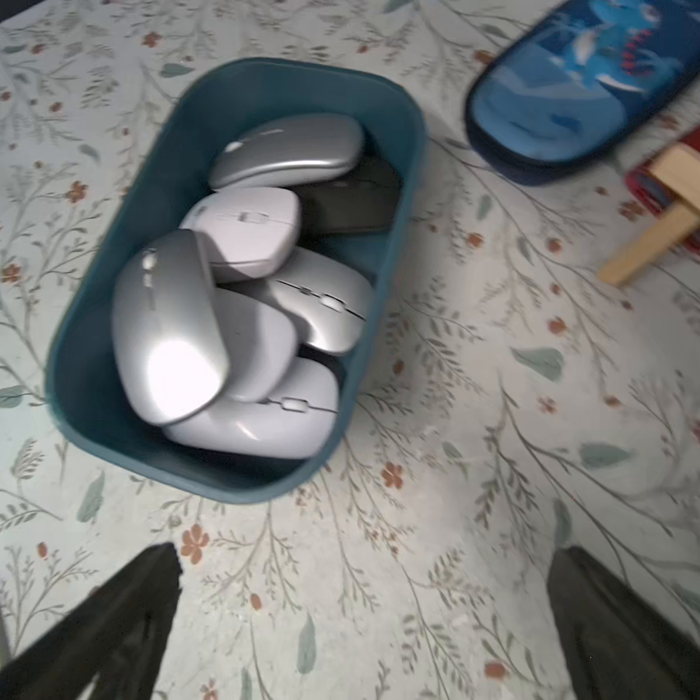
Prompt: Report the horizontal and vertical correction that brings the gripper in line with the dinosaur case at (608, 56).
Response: 6.3 in right, 5.2 in up.

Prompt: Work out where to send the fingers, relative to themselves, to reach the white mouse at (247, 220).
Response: 2.9 in left, 1.8 in up, 6.9 in forward.

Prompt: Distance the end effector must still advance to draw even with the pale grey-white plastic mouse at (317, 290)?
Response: Roughly 6.7 in.

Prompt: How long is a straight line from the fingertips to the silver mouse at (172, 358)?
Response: Roughly 5.8 in.

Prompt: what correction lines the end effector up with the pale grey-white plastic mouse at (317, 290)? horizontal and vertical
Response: 1.3 in left, 0.3 in up.

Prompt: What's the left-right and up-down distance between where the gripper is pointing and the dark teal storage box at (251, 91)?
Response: 3.3 in left, 4.4 in up.

